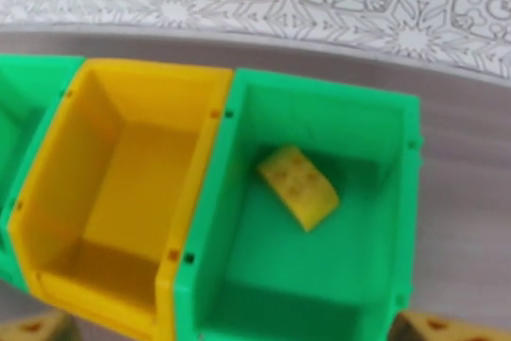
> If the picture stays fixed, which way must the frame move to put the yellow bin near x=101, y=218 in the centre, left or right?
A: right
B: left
B
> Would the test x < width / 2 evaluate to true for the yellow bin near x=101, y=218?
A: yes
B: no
A
